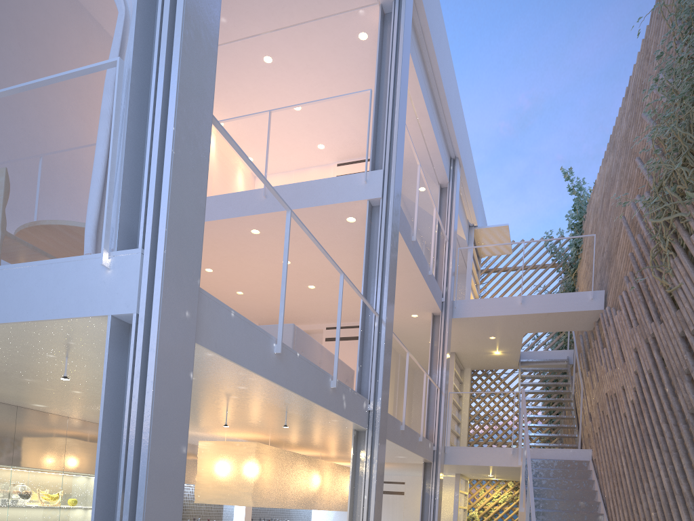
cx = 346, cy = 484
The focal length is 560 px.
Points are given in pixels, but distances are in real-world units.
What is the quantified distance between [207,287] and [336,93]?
1725 millimetres

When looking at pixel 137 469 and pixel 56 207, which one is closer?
pixel 137 469

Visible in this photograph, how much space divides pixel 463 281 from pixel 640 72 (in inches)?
118

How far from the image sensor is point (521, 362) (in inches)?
253

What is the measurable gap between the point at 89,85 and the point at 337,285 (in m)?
2.03

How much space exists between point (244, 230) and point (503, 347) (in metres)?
3.17

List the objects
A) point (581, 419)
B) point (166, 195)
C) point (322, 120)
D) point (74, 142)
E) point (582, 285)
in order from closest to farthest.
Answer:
point (166, 195), point (74, 142), point (322, 120), point (581, 419), point (582, 285)

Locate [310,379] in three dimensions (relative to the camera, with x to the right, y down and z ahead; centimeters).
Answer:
(-16, -45, 237)

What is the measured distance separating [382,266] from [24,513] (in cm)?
247

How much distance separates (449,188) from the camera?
4.96 m

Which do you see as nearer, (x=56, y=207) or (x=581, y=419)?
(x=56, y=207)

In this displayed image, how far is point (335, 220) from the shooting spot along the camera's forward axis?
3460 millimetres

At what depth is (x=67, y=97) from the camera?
3.32 meters

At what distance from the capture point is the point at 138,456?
54.1 inches

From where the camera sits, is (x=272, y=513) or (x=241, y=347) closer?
(x=241, y=347)

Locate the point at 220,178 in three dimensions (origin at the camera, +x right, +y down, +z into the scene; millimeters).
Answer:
(-1032, -2499, 4555)

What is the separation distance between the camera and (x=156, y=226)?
1.40m

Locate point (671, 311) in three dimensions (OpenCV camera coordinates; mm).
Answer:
(1591, -852, 2735)

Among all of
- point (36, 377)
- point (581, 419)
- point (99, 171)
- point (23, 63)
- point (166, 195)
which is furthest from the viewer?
point (581, 419)

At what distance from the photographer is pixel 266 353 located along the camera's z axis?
2002 mm

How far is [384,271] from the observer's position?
3174 mm

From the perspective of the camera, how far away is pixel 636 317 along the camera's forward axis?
3.52m

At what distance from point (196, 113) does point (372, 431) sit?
6.16ft
